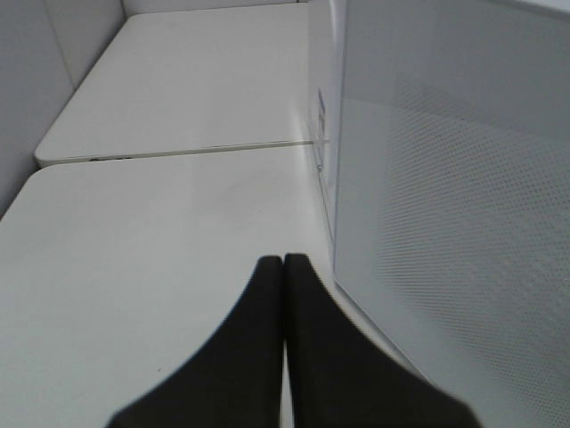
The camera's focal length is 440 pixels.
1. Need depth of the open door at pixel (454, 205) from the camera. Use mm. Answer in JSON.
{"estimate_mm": 229}
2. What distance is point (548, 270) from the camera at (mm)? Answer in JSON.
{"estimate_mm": 194}
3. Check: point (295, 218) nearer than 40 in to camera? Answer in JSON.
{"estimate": true}
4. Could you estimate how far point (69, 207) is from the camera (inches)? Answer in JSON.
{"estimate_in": 20.1}
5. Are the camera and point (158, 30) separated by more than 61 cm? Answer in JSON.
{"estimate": true}
